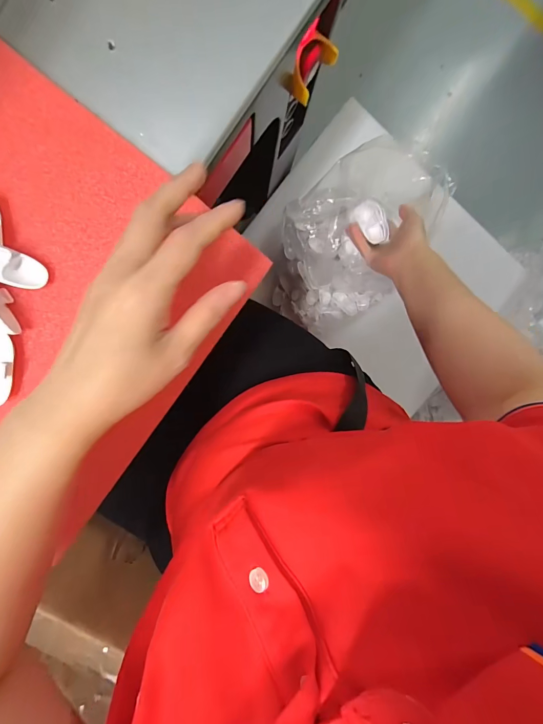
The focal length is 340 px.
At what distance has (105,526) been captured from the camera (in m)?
0.502

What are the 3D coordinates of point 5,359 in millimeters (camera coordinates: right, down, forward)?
(-214, -2, 276)

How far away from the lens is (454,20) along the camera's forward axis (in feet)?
2.801

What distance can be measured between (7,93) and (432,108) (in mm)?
1146

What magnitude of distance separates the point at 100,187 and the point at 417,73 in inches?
42.58

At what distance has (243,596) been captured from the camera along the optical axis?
0.183 m

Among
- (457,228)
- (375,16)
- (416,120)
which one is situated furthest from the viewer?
(416,120)

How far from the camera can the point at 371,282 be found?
66.0 centimetres

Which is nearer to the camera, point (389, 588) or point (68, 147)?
point (389, 588)

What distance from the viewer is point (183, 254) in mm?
180

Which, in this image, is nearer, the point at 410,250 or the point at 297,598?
the point at 297,598

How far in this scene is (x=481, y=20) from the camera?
34.47 inches

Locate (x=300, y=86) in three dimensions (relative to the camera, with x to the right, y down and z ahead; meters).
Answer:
(0.030, -0.283, 0.353)

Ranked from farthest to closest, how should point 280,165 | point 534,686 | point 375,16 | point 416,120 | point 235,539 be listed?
point 416,120 → point 375,16 → point 280,165 → point 235,539 → point 534,686

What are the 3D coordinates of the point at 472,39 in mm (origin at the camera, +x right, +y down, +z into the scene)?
(528, -848, 904)

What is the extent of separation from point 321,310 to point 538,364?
427 millimetres

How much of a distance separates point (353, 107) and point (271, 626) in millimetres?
803

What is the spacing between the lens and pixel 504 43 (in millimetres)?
942

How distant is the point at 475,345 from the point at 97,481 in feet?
1.188

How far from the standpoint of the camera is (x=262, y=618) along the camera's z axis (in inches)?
6.91

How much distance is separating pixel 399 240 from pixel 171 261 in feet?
1.197

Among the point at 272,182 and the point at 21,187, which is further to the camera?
the point at 272,182

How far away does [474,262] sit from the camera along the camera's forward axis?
0.762 metres
